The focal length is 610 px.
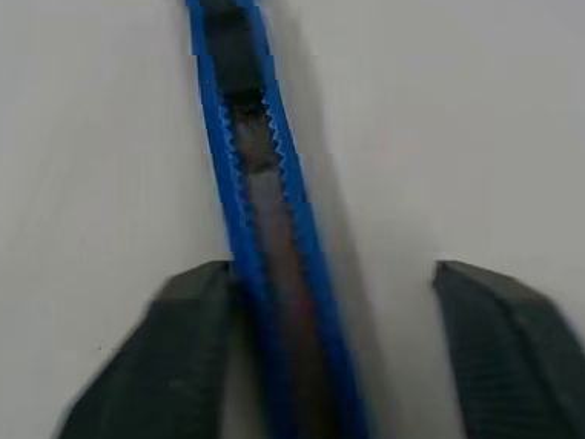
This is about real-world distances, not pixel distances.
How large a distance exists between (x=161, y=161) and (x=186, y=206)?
1.1cm

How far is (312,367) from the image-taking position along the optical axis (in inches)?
3.81

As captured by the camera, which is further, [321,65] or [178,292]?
[321,65]

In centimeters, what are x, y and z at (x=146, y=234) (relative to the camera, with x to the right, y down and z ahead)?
(-2.7, 0.3, 11.2)

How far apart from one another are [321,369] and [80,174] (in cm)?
6.2

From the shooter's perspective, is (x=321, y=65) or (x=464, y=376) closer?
(x=464, y=376)

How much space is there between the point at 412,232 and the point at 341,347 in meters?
0.027

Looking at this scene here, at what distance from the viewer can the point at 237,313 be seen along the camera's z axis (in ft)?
0.339

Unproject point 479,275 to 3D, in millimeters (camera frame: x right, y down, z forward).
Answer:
(29, 9, 95)

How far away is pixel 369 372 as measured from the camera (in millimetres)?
96

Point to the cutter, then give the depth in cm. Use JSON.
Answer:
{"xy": [274, 273], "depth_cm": 10.2}

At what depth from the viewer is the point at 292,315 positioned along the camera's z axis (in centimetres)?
10.0

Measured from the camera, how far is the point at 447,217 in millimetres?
111

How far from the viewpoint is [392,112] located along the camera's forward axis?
122 mm

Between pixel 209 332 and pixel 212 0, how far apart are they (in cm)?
7.8

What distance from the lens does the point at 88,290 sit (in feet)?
0.355

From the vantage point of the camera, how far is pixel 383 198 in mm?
113

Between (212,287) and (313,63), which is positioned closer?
(212,287)
